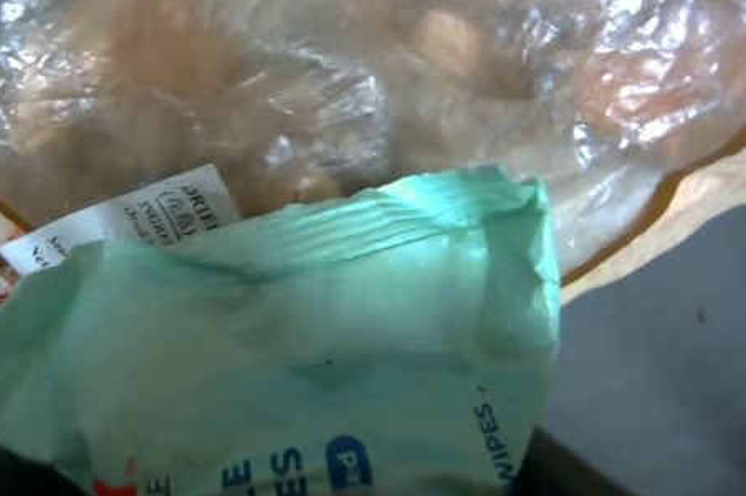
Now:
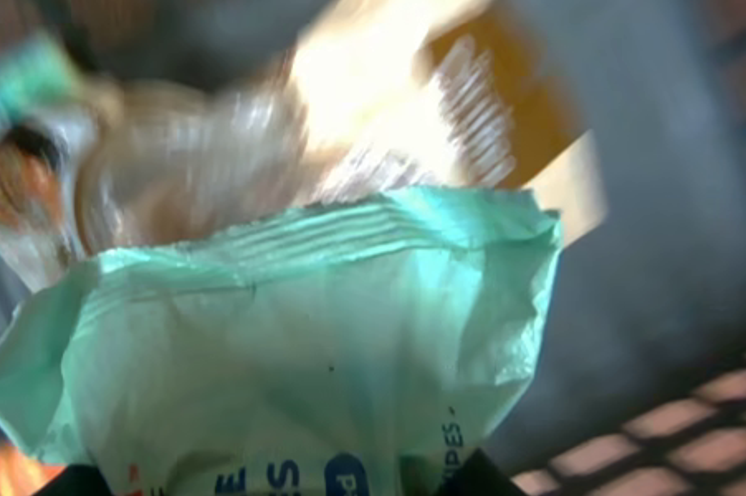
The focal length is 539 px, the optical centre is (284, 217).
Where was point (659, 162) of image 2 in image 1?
out of view
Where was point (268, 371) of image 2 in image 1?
moved
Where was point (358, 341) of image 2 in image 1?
moved
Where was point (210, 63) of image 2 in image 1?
out of view
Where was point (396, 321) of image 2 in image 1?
moved
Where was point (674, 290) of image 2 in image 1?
out of view
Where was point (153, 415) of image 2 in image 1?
on the gripper
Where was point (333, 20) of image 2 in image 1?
out of view
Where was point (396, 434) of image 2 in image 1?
on the gripper
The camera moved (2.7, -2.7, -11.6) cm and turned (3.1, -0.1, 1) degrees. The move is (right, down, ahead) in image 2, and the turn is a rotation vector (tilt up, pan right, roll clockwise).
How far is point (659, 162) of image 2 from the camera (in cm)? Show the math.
Same point in image 1: out of view, so can't triangulate
Depth ≈ 24.7 cm
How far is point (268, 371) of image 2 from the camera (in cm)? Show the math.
Same point in image 1: it moved, so can't triangulate
Depth ≈ 6.9 cm
